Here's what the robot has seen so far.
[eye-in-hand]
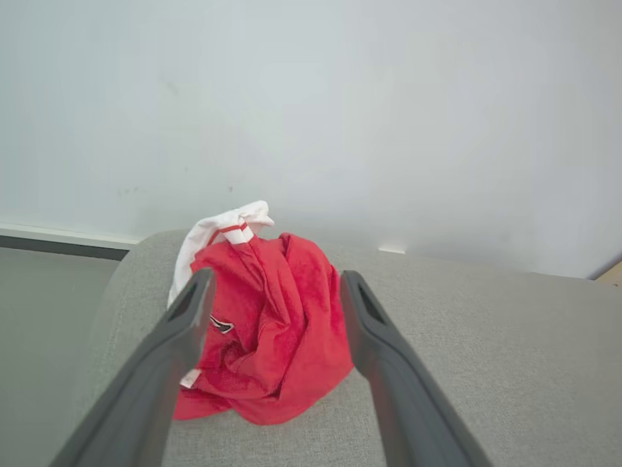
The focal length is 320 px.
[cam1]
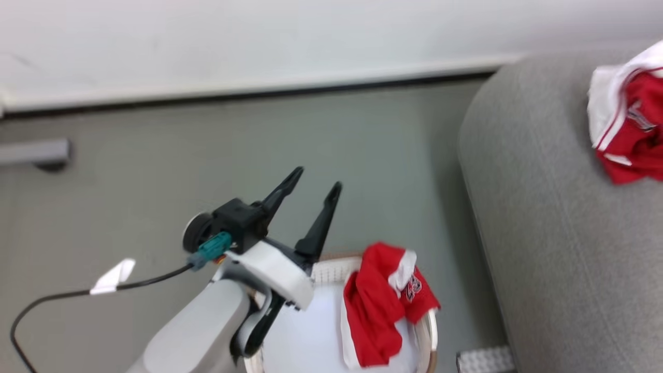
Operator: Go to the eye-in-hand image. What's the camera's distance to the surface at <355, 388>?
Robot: 11.4 inches.
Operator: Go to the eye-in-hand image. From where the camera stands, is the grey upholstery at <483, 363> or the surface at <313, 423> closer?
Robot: The surface at <313, 423>.
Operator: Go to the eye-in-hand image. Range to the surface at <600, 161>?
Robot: 26.1 inches.
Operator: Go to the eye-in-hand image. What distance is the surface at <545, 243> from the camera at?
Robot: 31.8 inches.
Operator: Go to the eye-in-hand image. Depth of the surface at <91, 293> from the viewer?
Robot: 24.7 inches.
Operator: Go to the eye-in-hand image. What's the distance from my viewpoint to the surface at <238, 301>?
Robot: 8.8 inches.
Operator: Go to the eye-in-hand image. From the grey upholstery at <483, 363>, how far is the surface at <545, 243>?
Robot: 23.6 inches.
